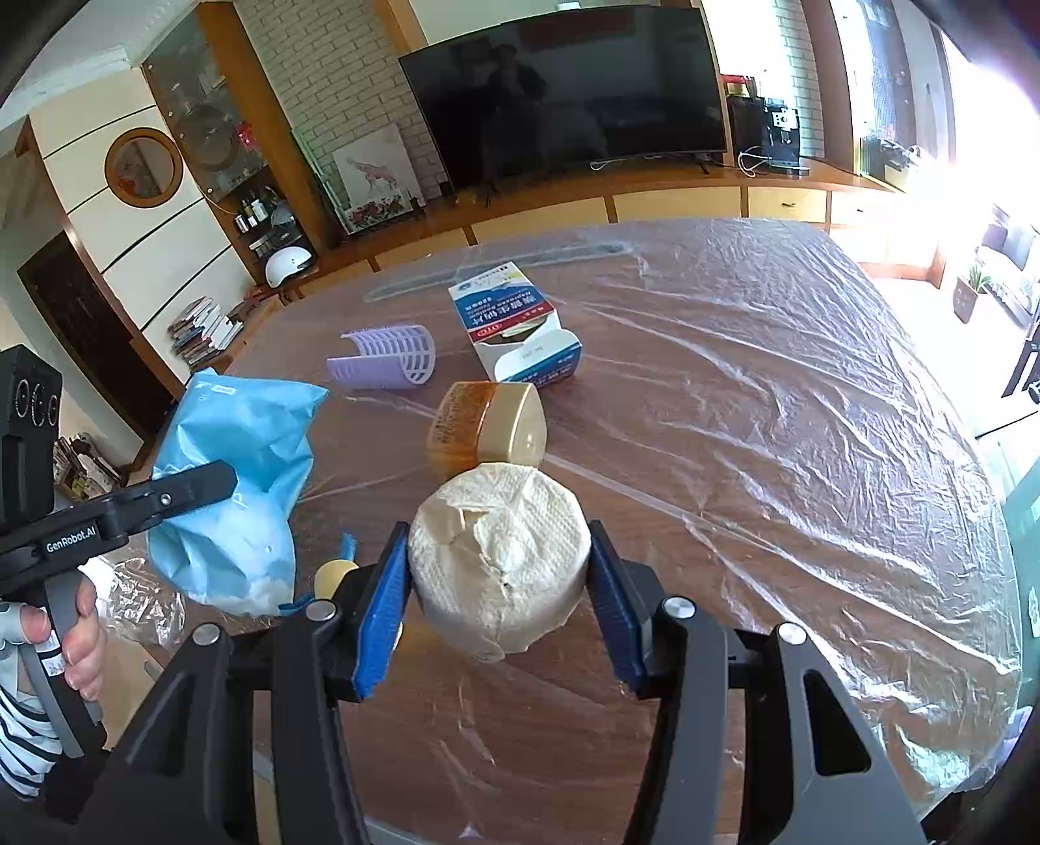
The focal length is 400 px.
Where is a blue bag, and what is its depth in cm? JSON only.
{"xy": [229, 552], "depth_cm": 14.6}
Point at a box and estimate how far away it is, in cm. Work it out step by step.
Location: (500, 306)
Opposite edges: (474, 347), (555, 309)
Size in pixels = sqrt((555 - 474)^2 + (347 - 309)^2) = 89 px
Actual size ≈ 4.5 cm
Distance = focal length * actual size / size in pixels = 400 * 4.5 / 89 = 20.2 cm
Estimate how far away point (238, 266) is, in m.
1.786
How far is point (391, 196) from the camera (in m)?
1.587
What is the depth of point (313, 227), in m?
1.708
